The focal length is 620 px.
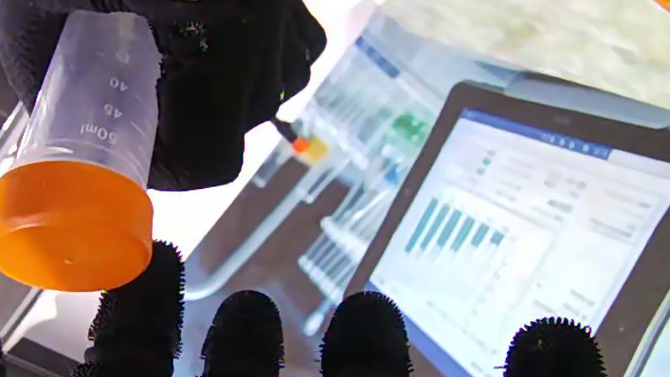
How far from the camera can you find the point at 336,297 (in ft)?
2.78

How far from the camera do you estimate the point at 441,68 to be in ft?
3.19

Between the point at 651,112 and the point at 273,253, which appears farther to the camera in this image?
the point at 273,253

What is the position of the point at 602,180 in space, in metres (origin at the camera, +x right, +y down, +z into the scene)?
(0.263, -0.004, 0.717)

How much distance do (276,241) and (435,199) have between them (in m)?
0.26

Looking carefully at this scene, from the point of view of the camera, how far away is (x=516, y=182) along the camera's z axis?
0.78 meters

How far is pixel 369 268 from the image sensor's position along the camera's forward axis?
2.762ft

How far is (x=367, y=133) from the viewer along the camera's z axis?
99.6cm

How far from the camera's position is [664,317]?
1.980ft

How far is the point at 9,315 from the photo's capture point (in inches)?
55.83

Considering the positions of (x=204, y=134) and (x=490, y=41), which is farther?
(x=490, y=41)

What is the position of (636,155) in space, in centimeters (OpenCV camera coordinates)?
(29.1, -2.9, 71.0)

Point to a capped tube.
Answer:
(86,172)

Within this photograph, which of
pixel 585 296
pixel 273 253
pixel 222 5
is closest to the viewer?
pixel 222 5

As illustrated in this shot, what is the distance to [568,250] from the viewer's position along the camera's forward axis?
694 millimetres

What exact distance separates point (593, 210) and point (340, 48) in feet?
1.93

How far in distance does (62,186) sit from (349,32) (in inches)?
43.01

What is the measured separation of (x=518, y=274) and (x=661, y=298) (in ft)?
0.43
